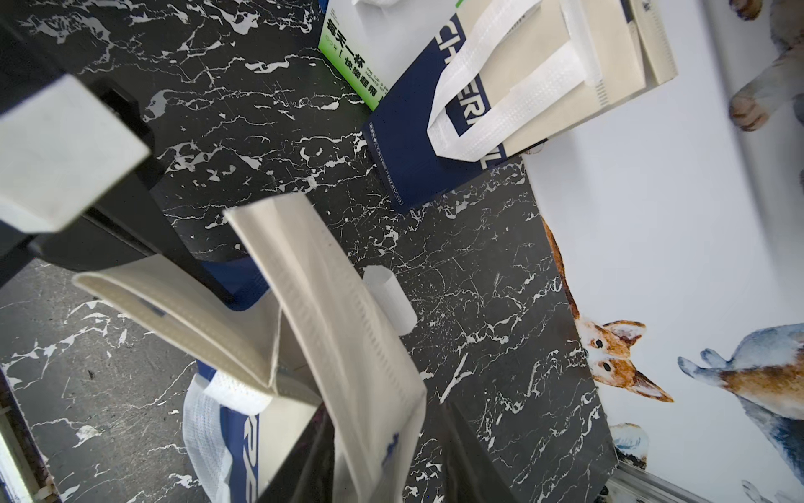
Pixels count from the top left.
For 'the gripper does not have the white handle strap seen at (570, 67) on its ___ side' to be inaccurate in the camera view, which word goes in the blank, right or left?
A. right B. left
A.
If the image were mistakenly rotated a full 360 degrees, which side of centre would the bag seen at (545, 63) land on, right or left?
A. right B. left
A.
